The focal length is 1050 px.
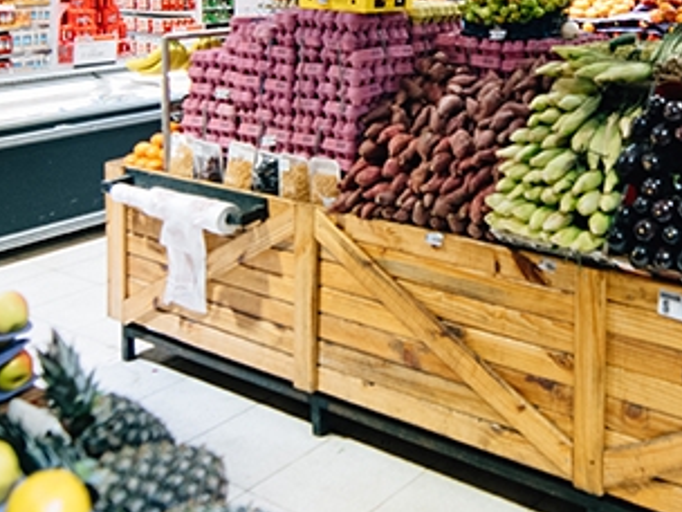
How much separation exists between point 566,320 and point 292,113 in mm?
1603

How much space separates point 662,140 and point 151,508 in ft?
6.65

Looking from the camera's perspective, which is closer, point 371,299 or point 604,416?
point 604,416

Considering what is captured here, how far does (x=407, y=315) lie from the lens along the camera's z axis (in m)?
3.87

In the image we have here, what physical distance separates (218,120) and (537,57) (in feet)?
4.79

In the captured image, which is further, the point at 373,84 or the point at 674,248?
the point at 373,84

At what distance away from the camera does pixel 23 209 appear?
675 centimetres

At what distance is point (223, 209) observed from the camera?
173 inches

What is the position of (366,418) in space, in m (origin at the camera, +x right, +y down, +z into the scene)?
(0.10, 0.63, 4.10)

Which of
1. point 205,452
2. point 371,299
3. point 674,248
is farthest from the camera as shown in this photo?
point 371,299

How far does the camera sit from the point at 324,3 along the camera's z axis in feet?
14.5

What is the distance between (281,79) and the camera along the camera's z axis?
449cm

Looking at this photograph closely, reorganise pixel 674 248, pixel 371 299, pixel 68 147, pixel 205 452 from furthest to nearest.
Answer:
pixel 68 147
pixel 371 299
pixel 674 248
pixel 205 452

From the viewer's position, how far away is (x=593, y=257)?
3269mm

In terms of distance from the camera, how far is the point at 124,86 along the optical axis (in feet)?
26.5

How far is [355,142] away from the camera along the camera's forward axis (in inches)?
165

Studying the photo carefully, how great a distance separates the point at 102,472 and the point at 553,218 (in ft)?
6.52

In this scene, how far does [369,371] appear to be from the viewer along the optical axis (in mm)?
4064

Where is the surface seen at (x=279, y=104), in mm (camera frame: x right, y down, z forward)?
(-263, -648, 4481)

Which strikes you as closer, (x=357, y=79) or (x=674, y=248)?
(x=674, y=248)

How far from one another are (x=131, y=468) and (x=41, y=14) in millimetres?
8577

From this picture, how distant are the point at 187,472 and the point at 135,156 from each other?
347 cm

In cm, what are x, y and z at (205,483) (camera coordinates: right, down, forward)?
(-25, 42, 194)
